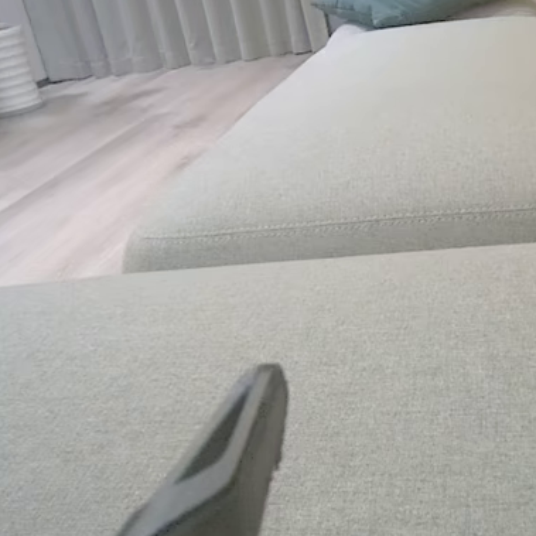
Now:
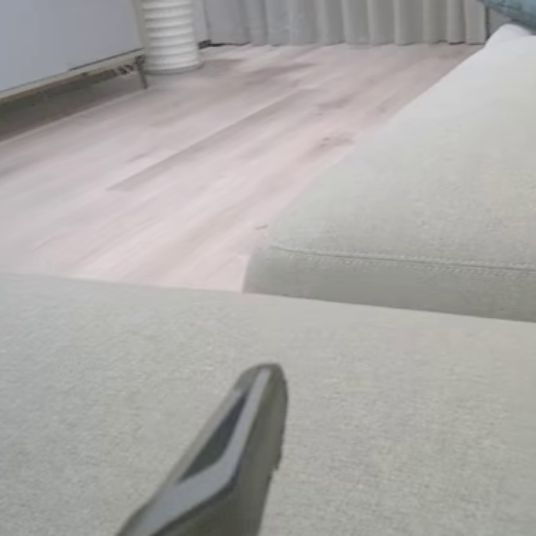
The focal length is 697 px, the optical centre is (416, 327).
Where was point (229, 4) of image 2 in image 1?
[64, 39]
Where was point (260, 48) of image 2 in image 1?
[104, 80]
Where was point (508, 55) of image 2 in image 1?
[346, 51]
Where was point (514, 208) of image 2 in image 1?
[359, 171]
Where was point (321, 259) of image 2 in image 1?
[192, 241]
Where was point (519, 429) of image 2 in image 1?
[368, 315]
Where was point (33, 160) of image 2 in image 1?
out of view
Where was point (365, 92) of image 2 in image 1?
[219, 109]
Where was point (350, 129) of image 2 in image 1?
[208, 145]
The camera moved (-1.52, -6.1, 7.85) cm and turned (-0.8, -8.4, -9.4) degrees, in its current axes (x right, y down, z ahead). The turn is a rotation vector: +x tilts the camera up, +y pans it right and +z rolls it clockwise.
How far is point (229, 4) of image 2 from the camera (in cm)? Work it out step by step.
In image 1: (64, 39)
Lens distortion: small
With the camera's turn undone = (64, 39) rotated by (0.8, 8.4, 9.4) degrees = (231, 1)
Shift in y = 1 − 4 = -3 px, too small to triangulate
Depth by eye ≈ 394.8 cm
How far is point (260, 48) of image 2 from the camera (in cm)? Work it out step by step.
In image 1: (104, 80)
Lens distortion: small
With the camera's turn undone = (104, 80) rotated by (0.8, 8.4, 9.4) degrees = (261, 44)
Shift in y = 44 − 48 = -4 px, too small to triangulate
Depth by eye ≈ 389.0 cm
